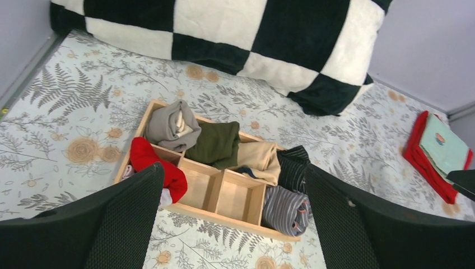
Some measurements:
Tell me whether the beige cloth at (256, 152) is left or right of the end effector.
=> Right
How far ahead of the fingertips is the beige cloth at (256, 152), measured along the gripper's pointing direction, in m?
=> Around 0.166 m
